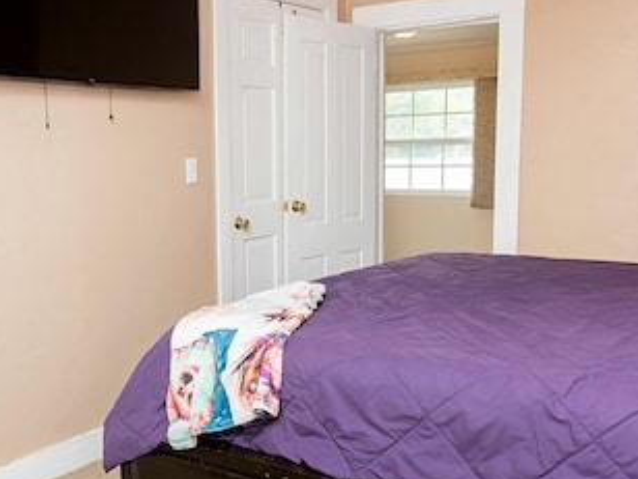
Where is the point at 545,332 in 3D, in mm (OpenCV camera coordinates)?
(565, 236, 2025)

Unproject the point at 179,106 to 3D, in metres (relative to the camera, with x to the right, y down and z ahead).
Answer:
(-0.64, -0.60, 3.57)

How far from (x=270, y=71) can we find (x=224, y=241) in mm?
901

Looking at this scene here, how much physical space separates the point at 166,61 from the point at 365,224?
1739mm

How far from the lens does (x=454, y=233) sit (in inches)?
276

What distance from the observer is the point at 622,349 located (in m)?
1.86

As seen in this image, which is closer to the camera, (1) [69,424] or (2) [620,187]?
(1) [69,424]

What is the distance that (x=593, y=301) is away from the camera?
95.6 inches

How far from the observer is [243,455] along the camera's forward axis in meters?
2.01

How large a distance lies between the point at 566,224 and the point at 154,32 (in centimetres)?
224

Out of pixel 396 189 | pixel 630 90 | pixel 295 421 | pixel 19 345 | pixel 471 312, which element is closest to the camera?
pixel 295 421

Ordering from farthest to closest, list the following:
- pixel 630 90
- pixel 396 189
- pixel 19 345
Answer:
1. pixel 396 189
2. pixel 630 90
3. pixel 19 345

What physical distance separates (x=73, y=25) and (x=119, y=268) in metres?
1.00

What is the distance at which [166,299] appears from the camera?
357cm

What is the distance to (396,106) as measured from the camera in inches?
290

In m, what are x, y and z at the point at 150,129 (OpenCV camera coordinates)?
(-0.74, -0.48, 3.43)

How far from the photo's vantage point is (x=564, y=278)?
286 cm

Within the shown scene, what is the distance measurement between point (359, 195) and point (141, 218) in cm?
159

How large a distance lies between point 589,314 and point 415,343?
60 cm

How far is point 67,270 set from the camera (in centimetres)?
308

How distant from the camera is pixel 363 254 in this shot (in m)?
4.71

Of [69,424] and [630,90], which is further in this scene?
[630,90]

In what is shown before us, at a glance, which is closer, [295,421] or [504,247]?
[295,421]
